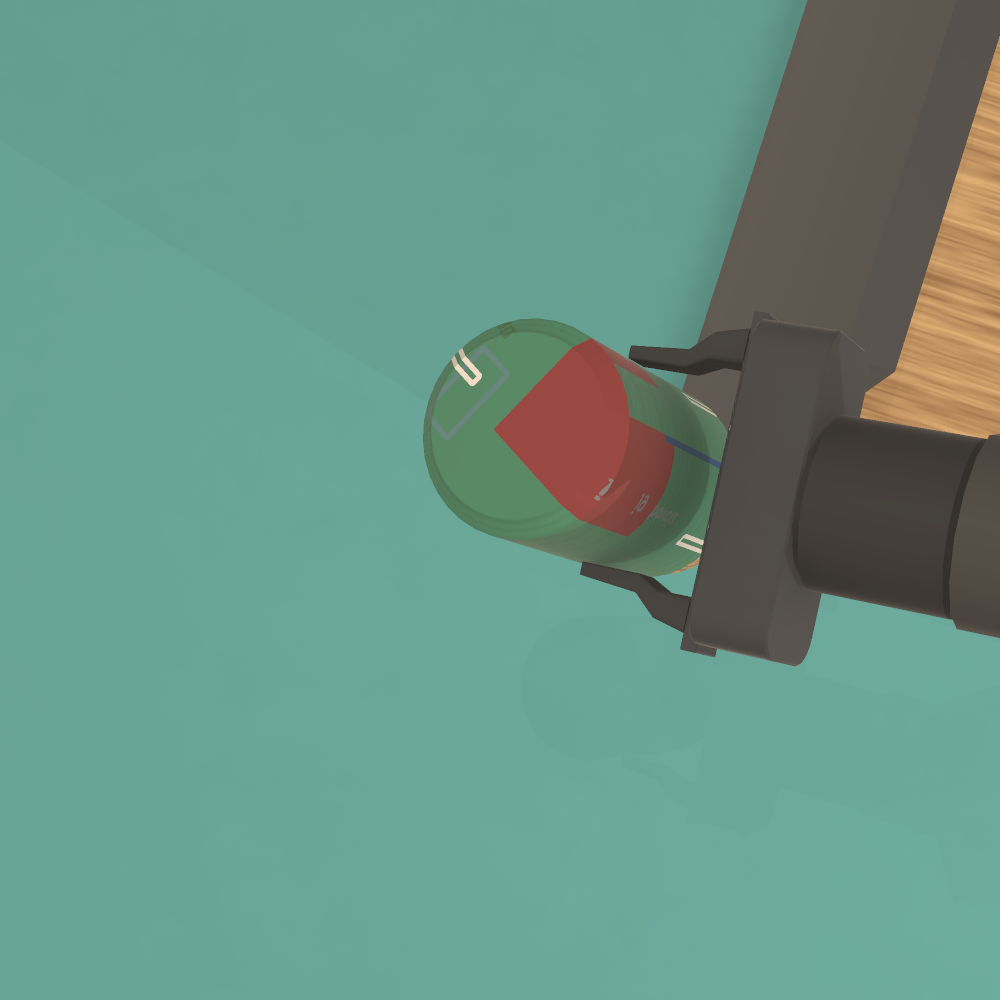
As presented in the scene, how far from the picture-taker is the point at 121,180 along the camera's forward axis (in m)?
1.700

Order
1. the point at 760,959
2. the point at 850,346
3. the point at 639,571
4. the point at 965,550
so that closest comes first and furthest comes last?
the point at 965,550 < the point at 850,346 < the point at 639,571 < the point at 760,959

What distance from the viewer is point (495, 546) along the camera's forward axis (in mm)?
1680

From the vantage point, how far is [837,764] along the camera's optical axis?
5.480 ft

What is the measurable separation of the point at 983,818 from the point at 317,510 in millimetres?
594

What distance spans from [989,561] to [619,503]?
12.0 centimetres

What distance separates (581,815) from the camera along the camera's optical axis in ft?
5.455

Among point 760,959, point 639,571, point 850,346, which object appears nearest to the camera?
point 850,346

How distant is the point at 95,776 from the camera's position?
165.8 cm

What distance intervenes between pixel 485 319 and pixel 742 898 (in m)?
0.514

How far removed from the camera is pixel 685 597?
710mm

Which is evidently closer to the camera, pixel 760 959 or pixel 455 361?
pixel 455 361

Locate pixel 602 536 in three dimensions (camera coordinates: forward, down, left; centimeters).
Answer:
(69.7, 1.2, -3.5)

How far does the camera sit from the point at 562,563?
1.680 metres

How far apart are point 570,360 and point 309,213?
3.485 ft

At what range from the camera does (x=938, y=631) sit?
1681 millimetres

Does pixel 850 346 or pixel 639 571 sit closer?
pixel 850 346

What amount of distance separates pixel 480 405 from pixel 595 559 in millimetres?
81

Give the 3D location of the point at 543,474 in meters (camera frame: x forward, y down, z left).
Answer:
(0.670, -0.008, -0.014)

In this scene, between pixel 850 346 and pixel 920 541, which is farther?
pixel 850 346

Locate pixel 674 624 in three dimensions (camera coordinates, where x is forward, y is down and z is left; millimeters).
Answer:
(709, 43, -60)

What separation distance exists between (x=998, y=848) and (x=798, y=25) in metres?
0.697

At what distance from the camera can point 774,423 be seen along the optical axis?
2.258 feet
